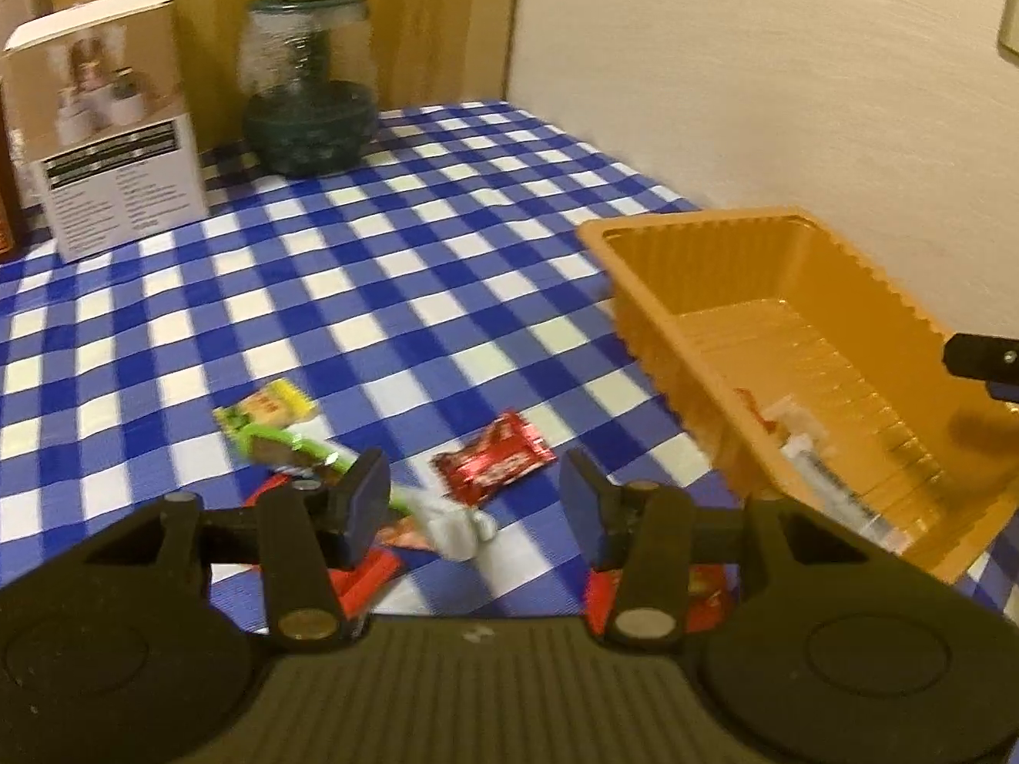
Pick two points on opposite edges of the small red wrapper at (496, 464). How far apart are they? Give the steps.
Real size ~ 2.6 cm
Edges: (479, 437), (508, 483)
Apparent size = sqrt((508 - 479)**2 + (483 - 437)**2) = 54 px
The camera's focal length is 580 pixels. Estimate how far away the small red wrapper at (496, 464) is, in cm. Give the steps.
Distance = focal length * real size / apparent size = 580 * 2.6 / 54 = 27.9 cm
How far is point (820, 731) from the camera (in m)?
0.037
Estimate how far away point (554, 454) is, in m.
0.274
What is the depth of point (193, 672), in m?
0.047
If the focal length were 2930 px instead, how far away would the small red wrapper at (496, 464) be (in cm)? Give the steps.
Distance = focal length * real size / apparent size = 2930 * 2.6 / 54 = 141.1 cm
